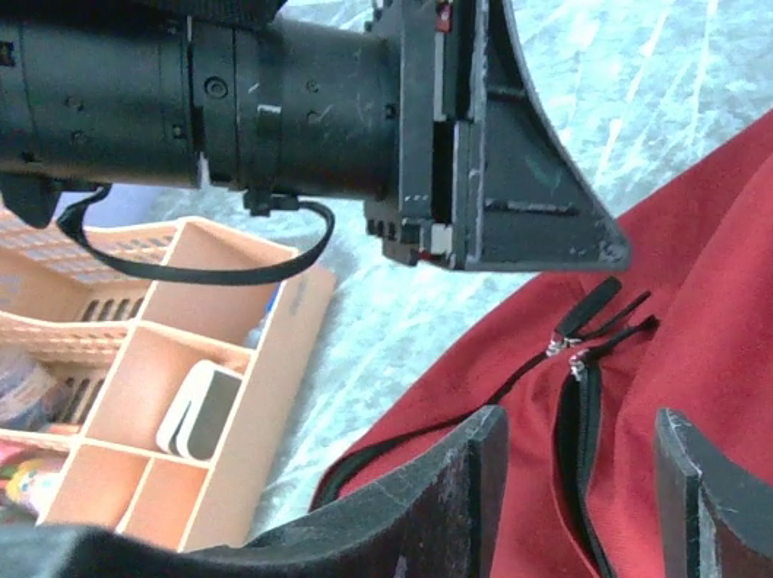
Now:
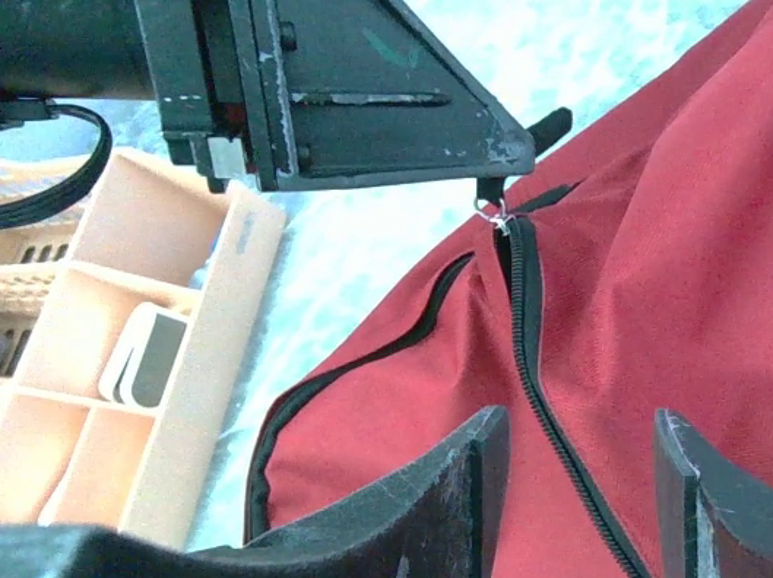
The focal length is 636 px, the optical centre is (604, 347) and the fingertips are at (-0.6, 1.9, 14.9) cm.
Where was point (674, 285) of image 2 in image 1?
[703, 386]
